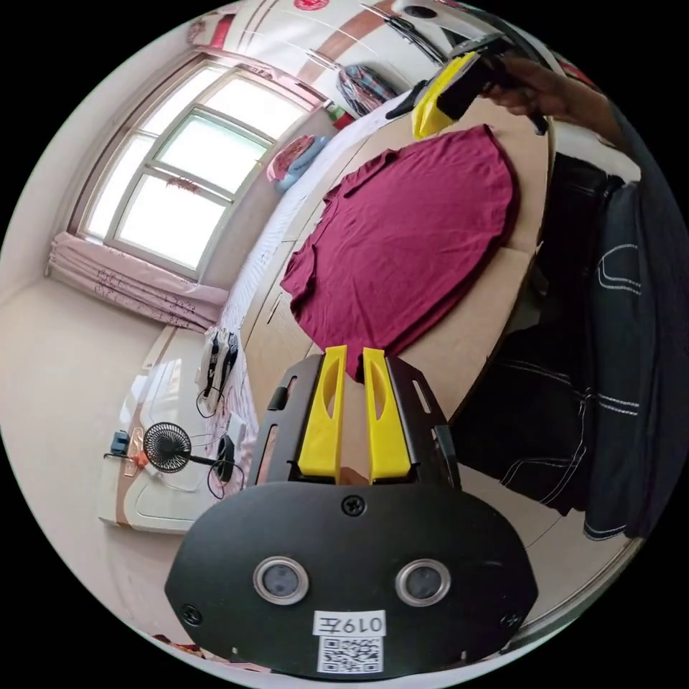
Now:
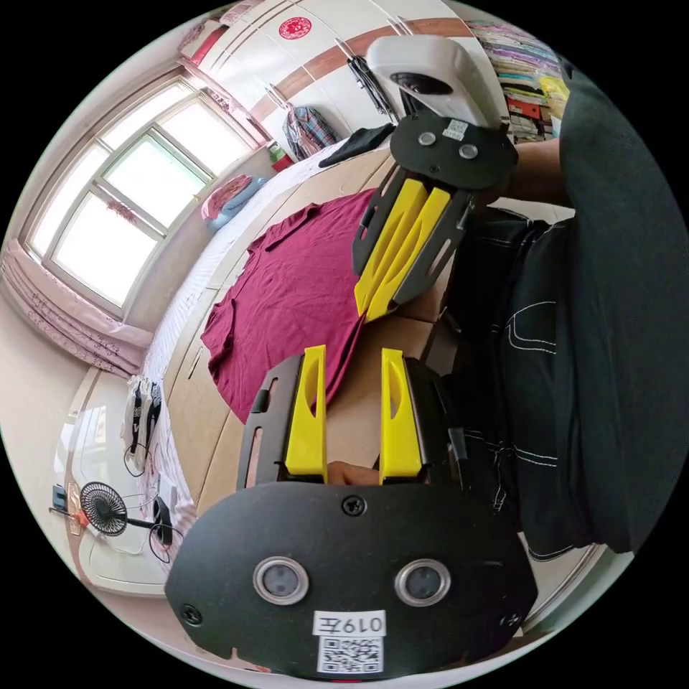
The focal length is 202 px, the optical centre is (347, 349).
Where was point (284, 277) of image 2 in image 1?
[368, 217]
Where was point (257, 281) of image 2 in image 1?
[338, 225]
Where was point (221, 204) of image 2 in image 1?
[286, 165]
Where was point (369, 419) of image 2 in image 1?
[465, 344]
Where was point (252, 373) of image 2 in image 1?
[338, 306]
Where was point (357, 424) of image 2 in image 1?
[452, 349]
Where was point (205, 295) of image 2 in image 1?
[281, 248]
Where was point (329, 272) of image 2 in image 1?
[417, 207]
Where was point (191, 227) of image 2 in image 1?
[259, 190]
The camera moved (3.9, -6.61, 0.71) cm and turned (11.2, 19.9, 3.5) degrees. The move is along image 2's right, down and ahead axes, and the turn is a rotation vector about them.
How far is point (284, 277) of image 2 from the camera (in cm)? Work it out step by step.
Match in image 1: (368, 217)
Lens distortion: too large to triangulate
Depth by eye ≈ 58.3 cm
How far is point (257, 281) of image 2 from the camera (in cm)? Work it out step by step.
Match in image 1: (338, 225)
Lens distortion: too large to triangulate
Depth by eye ≈ 68.6 cm
